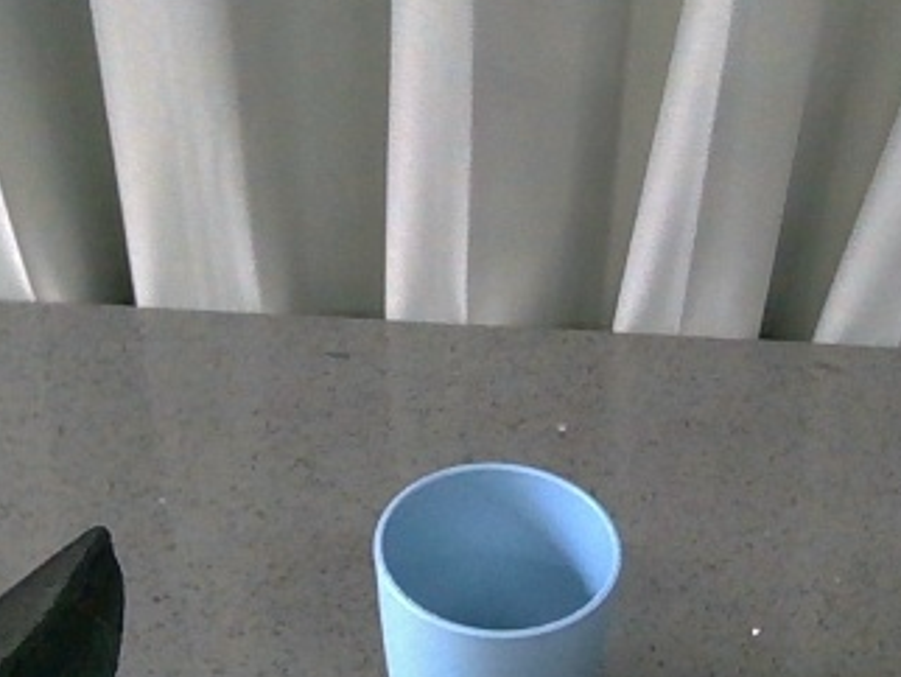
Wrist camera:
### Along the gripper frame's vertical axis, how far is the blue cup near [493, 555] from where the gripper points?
0.202 m down

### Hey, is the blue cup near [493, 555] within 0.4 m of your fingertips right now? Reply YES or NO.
YES

